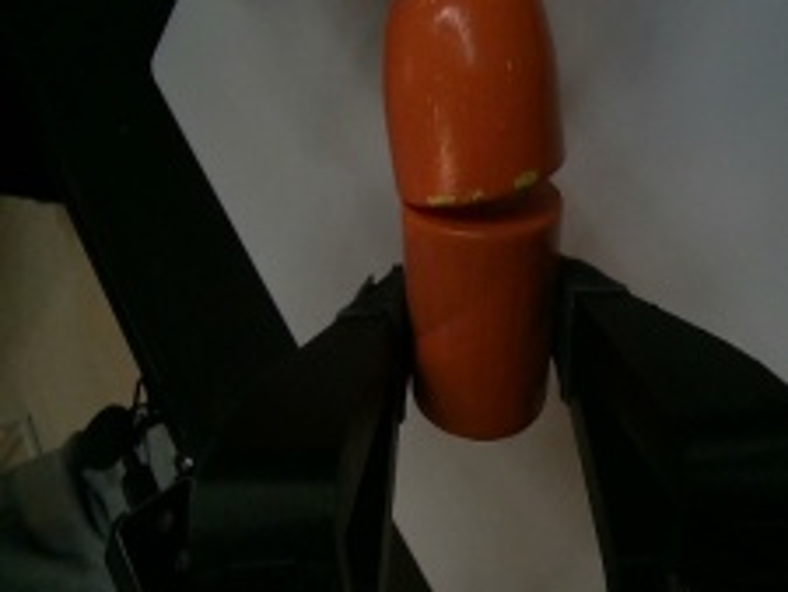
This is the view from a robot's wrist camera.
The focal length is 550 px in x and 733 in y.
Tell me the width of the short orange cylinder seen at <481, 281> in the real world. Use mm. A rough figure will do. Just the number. 28
